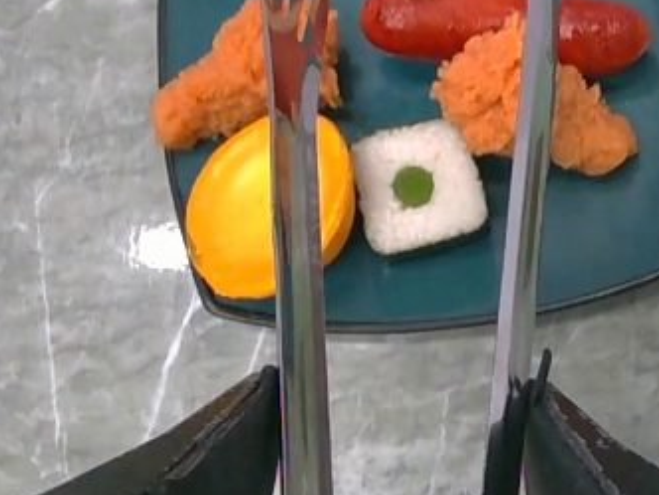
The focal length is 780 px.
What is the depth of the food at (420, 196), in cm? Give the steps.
True size ~ 4.0 cm
Endpoints: (406, 128), (431, 245)
Apparent size = sqrt((431 - 406)**2 + (245 - 128)**2) = 120 px
Depth = focal length * true size / apparent size = 780 * 4.0 / 120 = 26.0 cm
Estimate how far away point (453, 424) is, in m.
0.283
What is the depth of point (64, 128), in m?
0.298
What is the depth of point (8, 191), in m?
0.298
